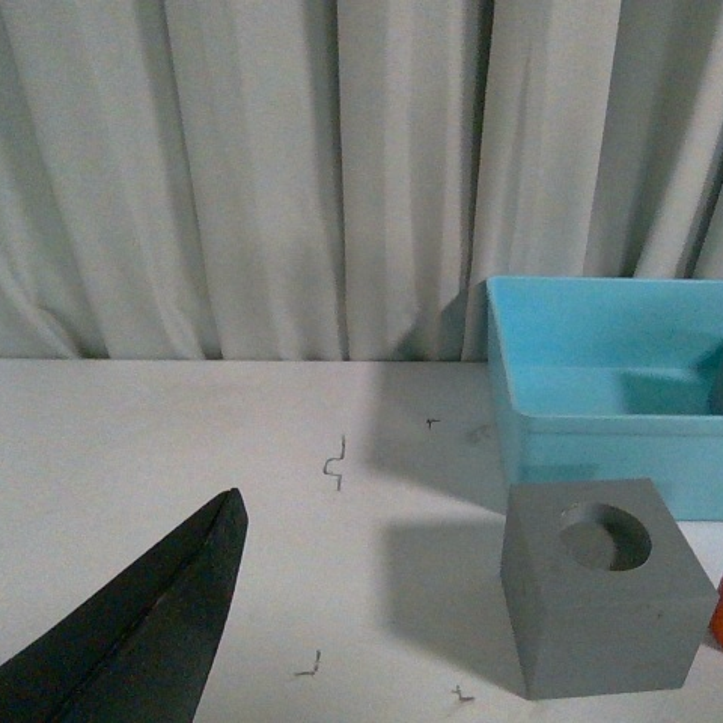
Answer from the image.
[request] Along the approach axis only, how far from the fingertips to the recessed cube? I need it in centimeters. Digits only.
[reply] 11.7
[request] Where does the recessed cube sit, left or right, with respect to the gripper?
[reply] right
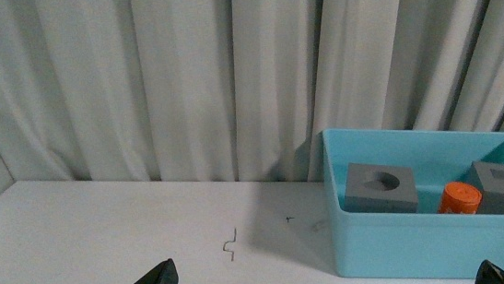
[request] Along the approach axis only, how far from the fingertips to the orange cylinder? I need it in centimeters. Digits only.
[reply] 30.1
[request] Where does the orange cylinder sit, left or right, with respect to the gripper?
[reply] right
